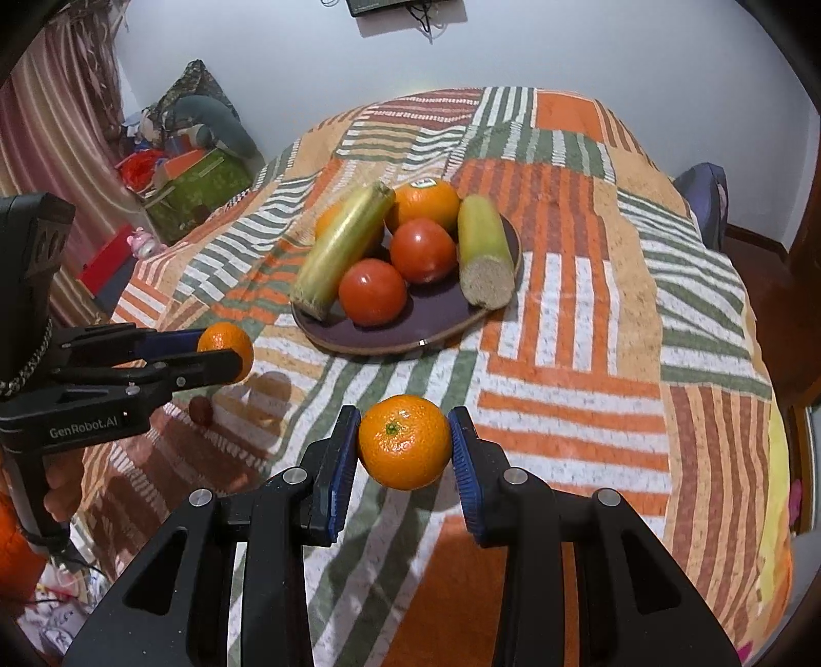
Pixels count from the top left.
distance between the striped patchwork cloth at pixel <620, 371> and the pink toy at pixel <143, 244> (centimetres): 112
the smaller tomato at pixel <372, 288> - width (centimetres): 5
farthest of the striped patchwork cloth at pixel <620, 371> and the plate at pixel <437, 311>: plate
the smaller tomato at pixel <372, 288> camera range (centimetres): 20
